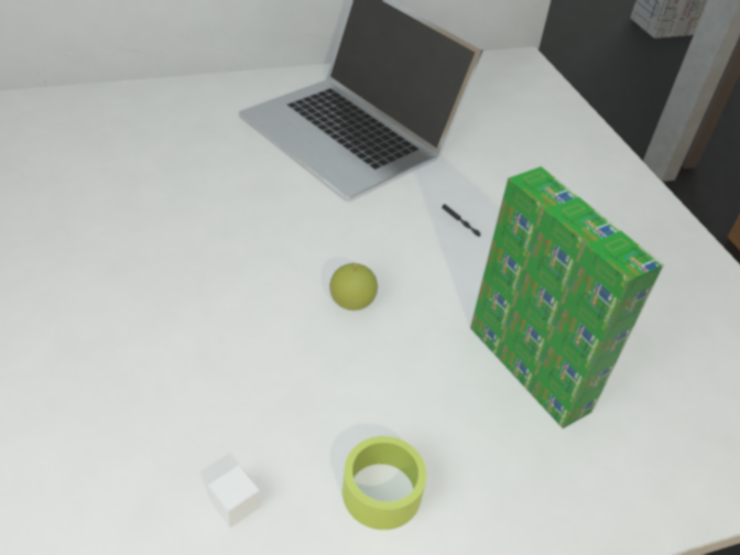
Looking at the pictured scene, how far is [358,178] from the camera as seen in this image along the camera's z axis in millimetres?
1284

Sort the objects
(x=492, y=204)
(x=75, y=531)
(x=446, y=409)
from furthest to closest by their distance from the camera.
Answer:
1. (x=492, y=204)
2. (x=446, y=409)
3. (x=75, y=531)

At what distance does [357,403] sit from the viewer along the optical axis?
957 mm

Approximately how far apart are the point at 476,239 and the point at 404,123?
316mm

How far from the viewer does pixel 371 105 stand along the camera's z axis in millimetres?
1447

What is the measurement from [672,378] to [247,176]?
75.9 cm

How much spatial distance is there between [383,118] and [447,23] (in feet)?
1.113

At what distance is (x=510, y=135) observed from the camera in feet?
4.725

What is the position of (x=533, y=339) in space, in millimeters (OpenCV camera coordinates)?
(210, 80, 940)

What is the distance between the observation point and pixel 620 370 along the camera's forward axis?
1.030 metres

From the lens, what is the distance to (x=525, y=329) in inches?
37.28

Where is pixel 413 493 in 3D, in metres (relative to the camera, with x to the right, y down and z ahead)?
(0.049, 0.241, 0.816)

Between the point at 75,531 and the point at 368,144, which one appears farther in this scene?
the point at 368,144

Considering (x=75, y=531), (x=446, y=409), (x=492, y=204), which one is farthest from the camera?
(x=492, y=204)

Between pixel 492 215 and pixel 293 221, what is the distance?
0.341m

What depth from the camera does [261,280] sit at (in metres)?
1.106

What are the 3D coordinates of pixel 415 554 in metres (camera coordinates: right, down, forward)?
(0.051, 0.308, 0.817)

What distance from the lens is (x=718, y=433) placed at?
0.965 metres

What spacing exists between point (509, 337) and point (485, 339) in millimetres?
60

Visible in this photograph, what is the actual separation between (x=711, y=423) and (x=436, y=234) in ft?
1.629

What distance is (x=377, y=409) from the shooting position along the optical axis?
95.3 centimetres

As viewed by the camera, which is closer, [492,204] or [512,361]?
[512,361]
